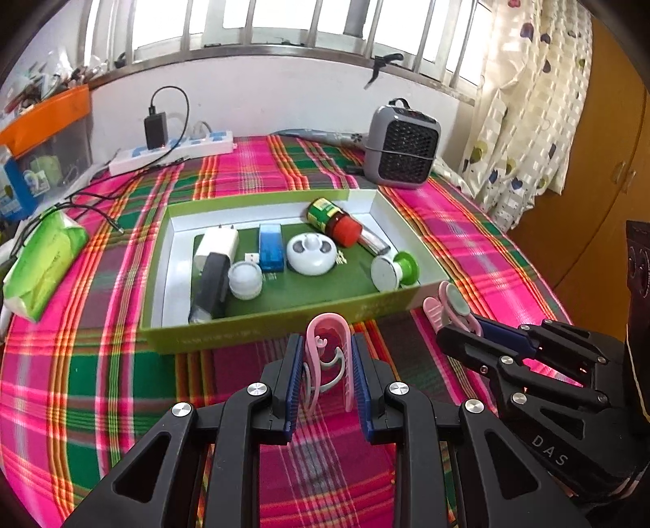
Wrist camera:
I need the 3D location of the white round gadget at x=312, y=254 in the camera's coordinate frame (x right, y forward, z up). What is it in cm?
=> (-1.0, 21.6, 1.9)
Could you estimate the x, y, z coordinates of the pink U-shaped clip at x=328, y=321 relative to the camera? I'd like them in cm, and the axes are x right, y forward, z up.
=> (0.2, 12.2, -2.2)
